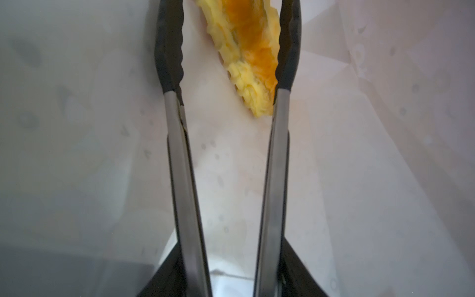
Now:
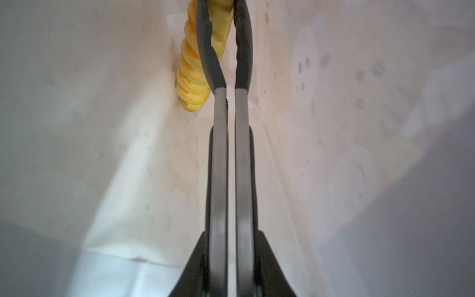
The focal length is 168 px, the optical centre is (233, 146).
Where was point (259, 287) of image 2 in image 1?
on the gripper
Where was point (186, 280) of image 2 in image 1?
on the gripper
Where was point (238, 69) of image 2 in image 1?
moved
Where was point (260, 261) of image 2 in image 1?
on the gripper
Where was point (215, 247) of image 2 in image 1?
moved
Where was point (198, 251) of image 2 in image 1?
on the gripper
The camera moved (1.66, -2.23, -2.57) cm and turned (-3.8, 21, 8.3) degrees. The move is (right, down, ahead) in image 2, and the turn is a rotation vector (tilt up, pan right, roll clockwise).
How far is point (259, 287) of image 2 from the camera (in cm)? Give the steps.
Same point in image 1: it moves with the camera, so can't triangulate
Depth by eye ≈ 6.5 cm
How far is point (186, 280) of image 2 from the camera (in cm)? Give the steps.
Same point in image 1: it moves with the camera, so can't triangulate
Depth by eye ≈ 6.3 cm
